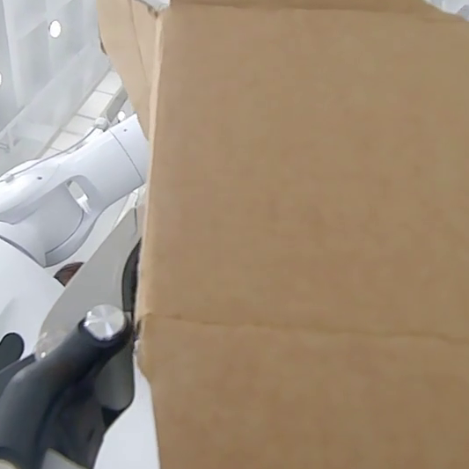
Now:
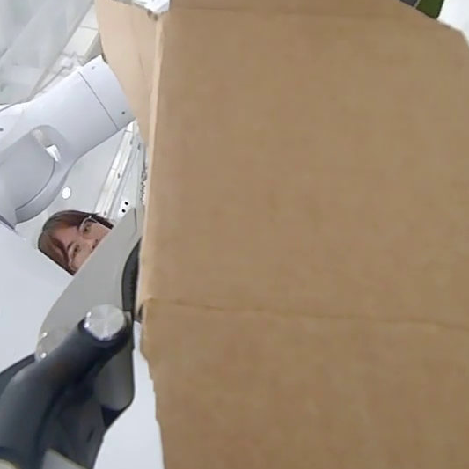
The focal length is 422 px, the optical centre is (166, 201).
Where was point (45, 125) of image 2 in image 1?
[79, 176]
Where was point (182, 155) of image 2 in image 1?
moved
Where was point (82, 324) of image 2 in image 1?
on the gripper
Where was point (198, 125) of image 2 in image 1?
moved
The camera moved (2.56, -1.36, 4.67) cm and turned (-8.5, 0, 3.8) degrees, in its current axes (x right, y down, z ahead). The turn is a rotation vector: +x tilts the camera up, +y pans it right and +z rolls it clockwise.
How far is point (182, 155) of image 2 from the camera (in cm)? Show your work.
In image 1: it moved, so can't triangulate
Depth ~ 7.4 cm
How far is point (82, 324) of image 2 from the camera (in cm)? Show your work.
In image 1: it moves with the camera, so can't triangulate
Depth ~ 8.3 cm
